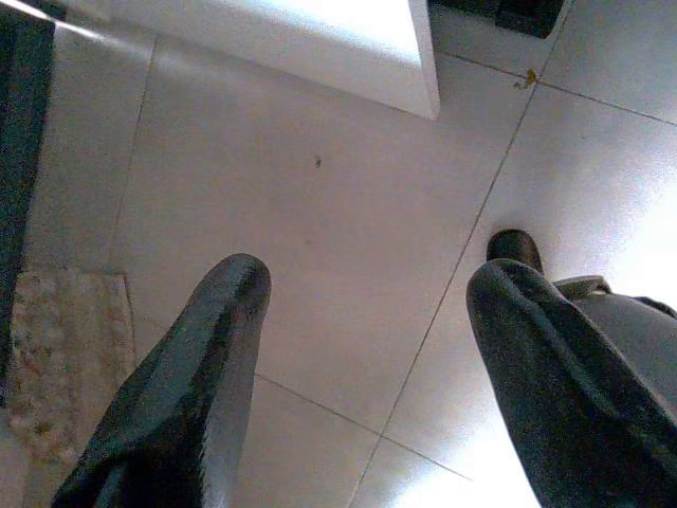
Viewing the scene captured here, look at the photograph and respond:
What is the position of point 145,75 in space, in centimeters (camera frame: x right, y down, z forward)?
(-33.7, -30.7, 73.8)

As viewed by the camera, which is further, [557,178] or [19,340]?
[19,340]

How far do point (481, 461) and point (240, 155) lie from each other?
0.602 metres

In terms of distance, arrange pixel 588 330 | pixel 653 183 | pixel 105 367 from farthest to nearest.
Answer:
pixel 105 367 > pixel 653 183 > pixel 588 330

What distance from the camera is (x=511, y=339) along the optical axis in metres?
0.083

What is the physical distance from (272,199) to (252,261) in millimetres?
603

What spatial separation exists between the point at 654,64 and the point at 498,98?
18.2 cm

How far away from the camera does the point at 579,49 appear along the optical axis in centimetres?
54.4

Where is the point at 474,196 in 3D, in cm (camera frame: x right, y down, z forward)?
(18.5, -8.1, 60.2)

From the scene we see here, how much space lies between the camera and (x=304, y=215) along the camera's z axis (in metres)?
0.675

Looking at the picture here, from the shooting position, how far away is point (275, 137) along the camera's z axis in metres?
0.671

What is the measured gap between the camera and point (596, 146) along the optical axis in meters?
0.556

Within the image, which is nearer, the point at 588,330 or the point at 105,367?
the point at 588,330

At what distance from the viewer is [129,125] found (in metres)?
0.765

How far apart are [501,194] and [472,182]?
4.3 centimetres

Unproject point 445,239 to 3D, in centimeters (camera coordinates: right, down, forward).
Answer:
(15.0, -2.1, 62.1)

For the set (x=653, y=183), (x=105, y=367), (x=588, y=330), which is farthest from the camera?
(x=105, y=367)

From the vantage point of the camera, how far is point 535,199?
58.3 cm

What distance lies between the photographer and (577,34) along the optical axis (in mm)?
542

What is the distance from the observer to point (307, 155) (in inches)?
25.96

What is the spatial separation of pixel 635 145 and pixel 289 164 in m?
0.471

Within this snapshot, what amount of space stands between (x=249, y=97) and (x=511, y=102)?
0.388 m

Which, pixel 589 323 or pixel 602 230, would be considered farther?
pixel 602 230
